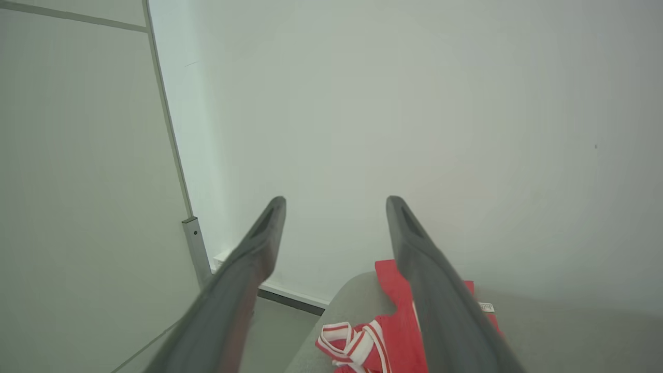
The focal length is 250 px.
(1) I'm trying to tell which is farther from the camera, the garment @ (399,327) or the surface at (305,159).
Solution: the surface at (305,159)
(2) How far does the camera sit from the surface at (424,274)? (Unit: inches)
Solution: around 2.9in
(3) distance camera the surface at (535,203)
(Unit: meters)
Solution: around 0.513m
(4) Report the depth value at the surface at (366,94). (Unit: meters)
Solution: around 0.605m
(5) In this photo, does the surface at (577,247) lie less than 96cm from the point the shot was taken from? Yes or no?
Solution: yes
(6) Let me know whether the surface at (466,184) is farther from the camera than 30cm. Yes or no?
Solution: yes
